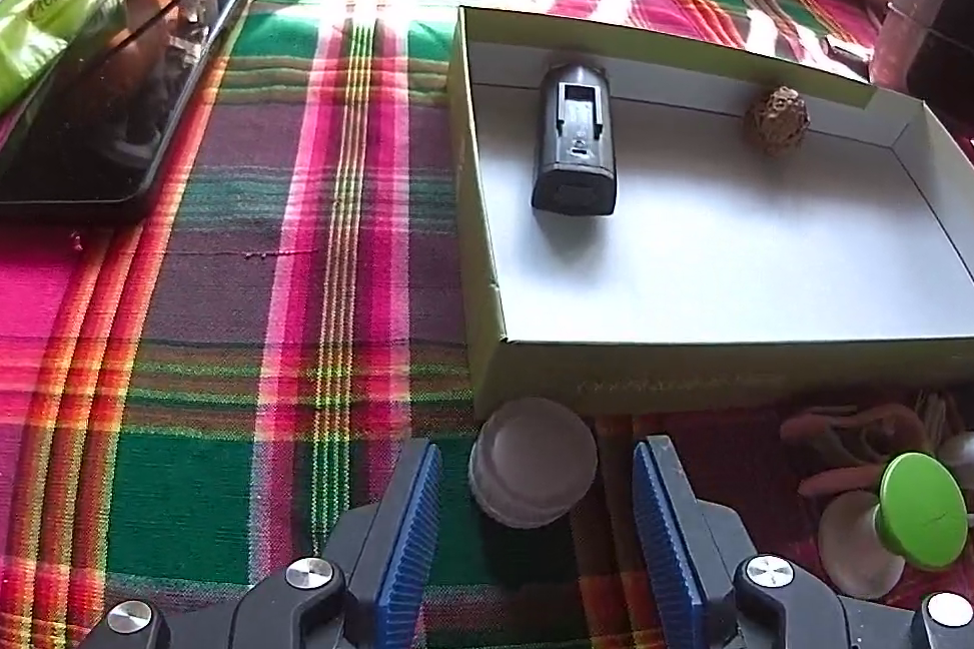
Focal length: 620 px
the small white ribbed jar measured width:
0.027 m
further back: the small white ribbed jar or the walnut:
the walnut
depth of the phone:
0.180 m
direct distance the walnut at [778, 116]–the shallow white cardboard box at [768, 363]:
0.129 m
